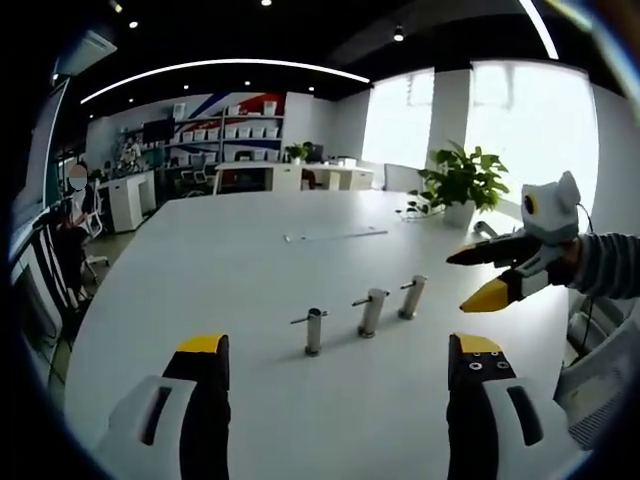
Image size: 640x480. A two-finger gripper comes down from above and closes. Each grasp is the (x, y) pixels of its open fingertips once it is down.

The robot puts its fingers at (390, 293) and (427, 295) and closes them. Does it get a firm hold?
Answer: Yes

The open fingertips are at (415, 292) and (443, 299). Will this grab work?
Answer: No

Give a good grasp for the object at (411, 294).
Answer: [[393, 295], [426, 297]]

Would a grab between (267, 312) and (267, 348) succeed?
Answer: No

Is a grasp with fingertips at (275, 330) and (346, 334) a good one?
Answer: Yes

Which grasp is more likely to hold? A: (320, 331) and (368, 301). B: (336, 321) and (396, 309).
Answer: B

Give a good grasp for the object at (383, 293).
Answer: [[348, 332], [388, 300]]

